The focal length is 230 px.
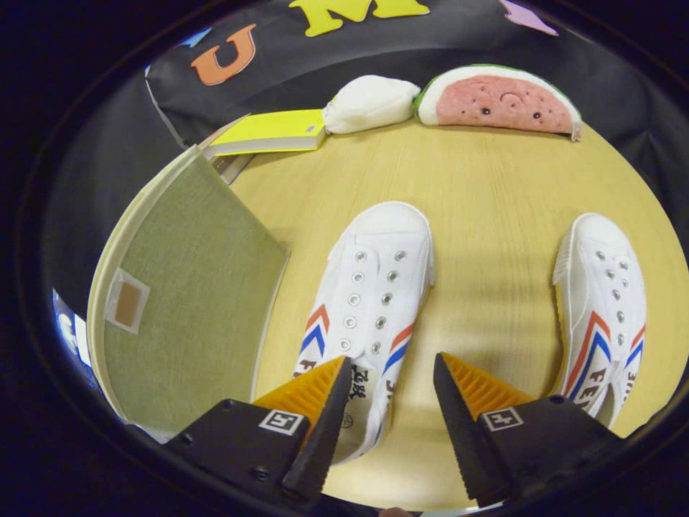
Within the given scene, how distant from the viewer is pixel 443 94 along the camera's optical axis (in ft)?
0.817

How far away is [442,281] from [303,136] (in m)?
0.391

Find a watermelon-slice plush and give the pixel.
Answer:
(501, 100)

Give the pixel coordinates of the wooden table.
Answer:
[494,194]

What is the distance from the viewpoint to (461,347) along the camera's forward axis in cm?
14.4

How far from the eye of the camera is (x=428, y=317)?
6.60 inches

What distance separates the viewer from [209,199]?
163mm

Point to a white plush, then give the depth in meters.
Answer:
(370, 105), 0.315 meters

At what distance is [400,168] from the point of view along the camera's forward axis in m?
0.283

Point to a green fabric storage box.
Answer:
(191, 301)

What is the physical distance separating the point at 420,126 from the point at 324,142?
194 mm

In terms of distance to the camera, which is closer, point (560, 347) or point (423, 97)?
point (560, 347)

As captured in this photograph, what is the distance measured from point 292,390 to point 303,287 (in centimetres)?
14.0

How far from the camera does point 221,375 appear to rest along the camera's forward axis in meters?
0.163

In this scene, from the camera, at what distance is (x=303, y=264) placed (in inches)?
9.83

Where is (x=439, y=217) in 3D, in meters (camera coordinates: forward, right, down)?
(0.215, 0.094, -0.049)

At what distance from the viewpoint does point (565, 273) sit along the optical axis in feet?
0.353

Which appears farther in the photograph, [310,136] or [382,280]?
[310,136]

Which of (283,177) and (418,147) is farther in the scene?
(283,177)

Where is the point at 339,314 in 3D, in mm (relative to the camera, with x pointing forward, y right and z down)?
(155, -5, 44)

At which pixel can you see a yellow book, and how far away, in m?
(271, 131), 0.404 m

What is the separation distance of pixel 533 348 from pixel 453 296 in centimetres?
8.5
